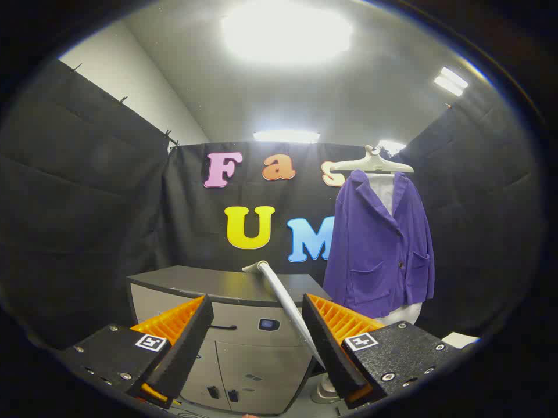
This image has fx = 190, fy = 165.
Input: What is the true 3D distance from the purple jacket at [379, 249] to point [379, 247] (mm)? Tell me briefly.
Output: Looks like 11 millimetres.
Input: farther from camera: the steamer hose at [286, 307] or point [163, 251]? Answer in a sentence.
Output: Point [163, 251] is further.
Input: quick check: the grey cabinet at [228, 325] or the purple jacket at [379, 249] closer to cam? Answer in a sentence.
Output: The nearer one is the grey cabinet.
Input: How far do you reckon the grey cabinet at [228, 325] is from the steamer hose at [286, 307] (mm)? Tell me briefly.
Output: 146 millimetres or so.
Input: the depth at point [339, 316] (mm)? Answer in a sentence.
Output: That's 102 millimetres.
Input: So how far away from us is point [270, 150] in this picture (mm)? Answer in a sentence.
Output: It's roughly 1366 millimetres from the lens.
